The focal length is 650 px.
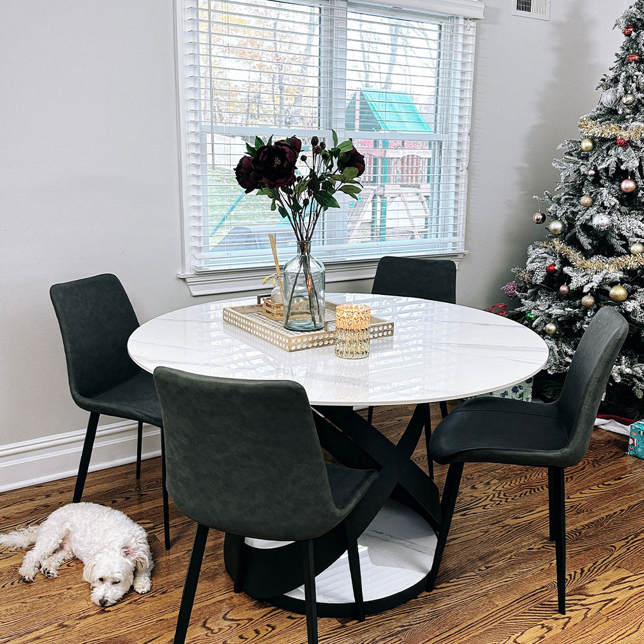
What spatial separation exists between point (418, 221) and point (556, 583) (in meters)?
2.04

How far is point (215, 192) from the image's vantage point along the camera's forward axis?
288cm

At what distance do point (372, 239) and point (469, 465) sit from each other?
4.11 ft

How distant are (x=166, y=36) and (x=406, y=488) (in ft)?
6.50

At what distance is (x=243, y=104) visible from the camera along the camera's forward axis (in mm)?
2861

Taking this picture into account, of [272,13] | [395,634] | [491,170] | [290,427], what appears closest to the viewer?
[290,427]

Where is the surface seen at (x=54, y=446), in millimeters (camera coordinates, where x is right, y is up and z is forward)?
(-1096, -511, 2656)

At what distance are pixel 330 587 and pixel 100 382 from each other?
1.07 m

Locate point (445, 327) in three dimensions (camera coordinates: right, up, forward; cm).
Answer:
(42, -2, 218)

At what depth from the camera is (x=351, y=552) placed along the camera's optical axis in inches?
69.2

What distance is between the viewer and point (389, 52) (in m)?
3.23

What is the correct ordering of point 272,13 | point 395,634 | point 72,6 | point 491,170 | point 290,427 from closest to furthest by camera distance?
point 290,427
point 395,634
point 72,6
point 272,13
point 491,170

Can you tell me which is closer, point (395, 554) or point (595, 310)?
point (395, 554)

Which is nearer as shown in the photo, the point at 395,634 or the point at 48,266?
the point at 395,634

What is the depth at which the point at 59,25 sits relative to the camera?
239 cm

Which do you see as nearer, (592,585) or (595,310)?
(592,585)

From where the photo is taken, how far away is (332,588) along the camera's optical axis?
6.40 feet

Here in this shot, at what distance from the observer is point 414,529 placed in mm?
2240

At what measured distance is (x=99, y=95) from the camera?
2.51 meters

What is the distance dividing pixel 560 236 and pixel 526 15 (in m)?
1.25

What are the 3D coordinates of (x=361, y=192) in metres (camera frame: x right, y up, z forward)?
(0.20, 0.67, 3.35)

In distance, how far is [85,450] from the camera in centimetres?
225

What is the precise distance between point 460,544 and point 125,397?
4.15ft
